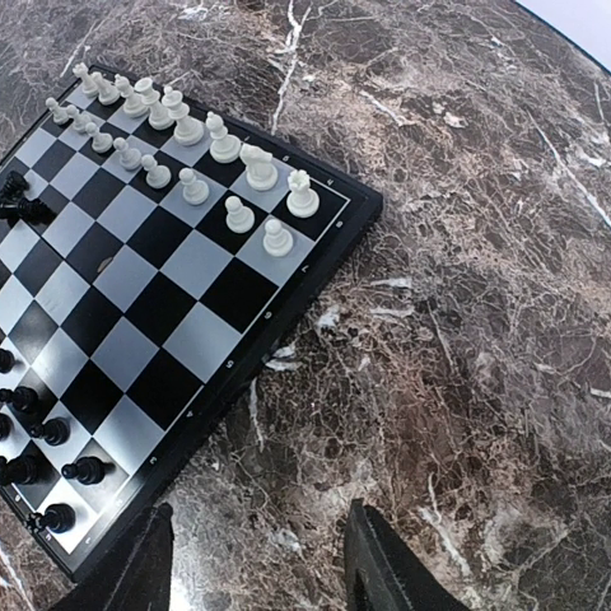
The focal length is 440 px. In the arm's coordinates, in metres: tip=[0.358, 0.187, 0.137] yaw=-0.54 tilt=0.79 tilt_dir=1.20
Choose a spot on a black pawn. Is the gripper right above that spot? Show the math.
Black pawn: at (88, 470)
Spot straight below the gripper: (299, 485)
Error right in the image ≈ -0.110 m
Error up in the image ≈ 0.004 m
Image right, in the arm's axes = (cos(yaw), sin(yaw)) = (cos(-0.54), sin(-0.54)) = (0.858, -0.514)
Image up, in the arm's axes = (-sin(yaw), cos(yaw)) = (0.514, 0.858)
Move = error right · image right + error up · image up = -0.110 · (0.858, -0.514) + 0.004 · (0.514, 0.858) = (-0.092, 0.060) m
Target = tip + move = (0.358, 0.187) + (-0.092, 0.060) = (0.266, 0.247) m
Distance to move = √((-0.092)² + 0.060²) = 0.110 m
Lined up (within 0.02 m)? 0.110 ≥ 0.02, so no
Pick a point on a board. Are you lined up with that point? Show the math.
Board: at (136, 312)
Spot straight below the gripper: (299, 485)
Error right in the image ≈ -0.088 m
Error up in the image ≈ 0.093 m
Image right, in the arm's axes = (cos(yaw), sin(yaw)) = (cos(-0.54), sin(-0.54)) = (0.858, -0.514)
Image up, in the arm's axes = (-sin(yaw), cos(yaw)) = (0.514, 0.858)
Move = error right · image right + error up · image up = -0.088 · (0.858, -0.514) + 0.093 · (0.514, 0.858) = (-0.028, 0.125) m
Target = tip + move = (0.358, 0.187) + (-0.028, 0.125) = (0.330, 0.312) m
Distance to move = √((-0.028)² + 0.125²) = 0.128 m
Lined up (within 0.02 m)? 0.128 ≥ 0.02, so no
